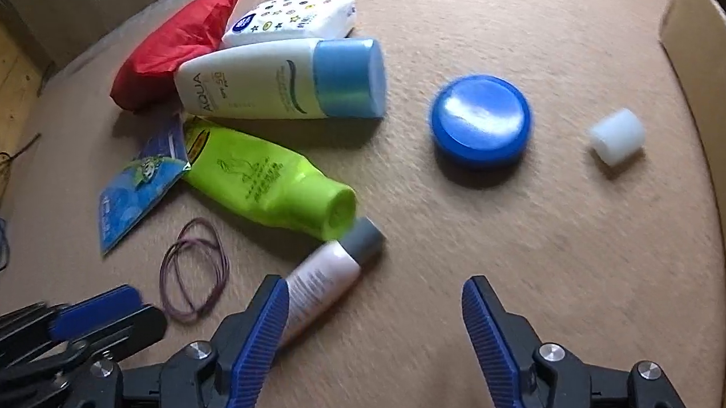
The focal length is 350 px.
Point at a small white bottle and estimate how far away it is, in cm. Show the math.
Pixel: (329, 273)
Endpoints: (304, 261), (338, 297)
Apparent size = sqrt((338 - 304)**2 + (297 - 261)**2) = 50 px
Real size ~ 2.1 cm
Depth = focal length * real size / apparent size = 350 * 2.1 / 50 = 14.7 cm
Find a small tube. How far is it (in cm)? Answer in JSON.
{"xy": [617, 136], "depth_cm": 13.2}
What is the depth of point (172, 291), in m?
0.171
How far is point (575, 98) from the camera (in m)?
0.155
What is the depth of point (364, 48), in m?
0.158
